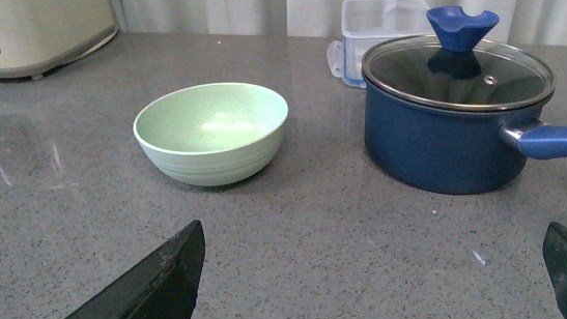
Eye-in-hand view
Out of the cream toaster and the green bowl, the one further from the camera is the cream toaster.
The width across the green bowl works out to 0.12 m.
